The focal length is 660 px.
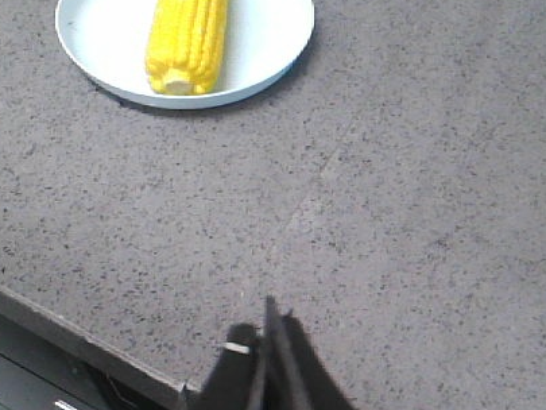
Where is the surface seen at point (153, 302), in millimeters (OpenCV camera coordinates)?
(-64, 52, 354)

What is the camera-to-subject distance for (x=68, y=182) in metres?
0.401

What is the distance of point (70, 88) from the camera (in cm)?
45.0

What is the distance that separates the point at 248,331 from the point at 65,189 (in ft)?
1.014

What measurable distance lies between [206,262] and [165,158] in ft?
0.268

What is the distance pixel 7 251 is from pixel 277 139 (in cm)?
17.7

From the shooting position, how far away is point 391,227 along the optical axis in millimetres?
395

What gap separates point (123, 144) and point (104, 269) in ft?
0.305

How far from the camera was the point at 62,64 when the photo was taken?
46.3 cm

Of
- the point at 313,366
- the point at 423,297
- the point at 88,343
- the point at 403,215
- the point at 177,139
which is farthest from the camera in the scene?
the point at 177,139

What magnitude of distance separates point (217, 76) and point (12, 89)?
0.139 metres

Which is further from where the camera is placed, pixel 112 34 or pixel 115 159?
pixel 112 34

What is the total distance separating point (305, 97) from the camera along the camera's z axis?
1.497 feet

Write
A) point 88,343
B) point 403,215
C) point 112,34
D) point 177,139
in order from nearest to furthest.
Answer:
point 88,343 < point 403,215 < point 177,139 < point 112,34

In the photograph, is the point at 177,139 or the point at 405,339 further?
the point at 177,139

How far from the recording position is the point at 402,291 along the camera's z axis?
0.369m

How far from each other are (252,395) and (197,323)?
0.266 meters

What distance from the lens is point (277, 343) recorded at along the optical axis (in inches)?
4.08

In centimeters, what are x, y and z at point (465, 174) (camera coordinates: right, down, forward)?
(12.1, -1.9, 42.2)

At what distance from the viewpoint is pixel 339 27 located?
19.84 inches

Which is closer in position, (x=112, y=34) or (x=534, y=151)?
(x=534, y=151)

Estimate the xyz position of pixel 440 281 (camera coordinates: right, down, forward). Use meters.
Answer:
(0.093, 0.042, 0.374)

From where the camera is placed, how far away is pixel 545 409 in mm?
334
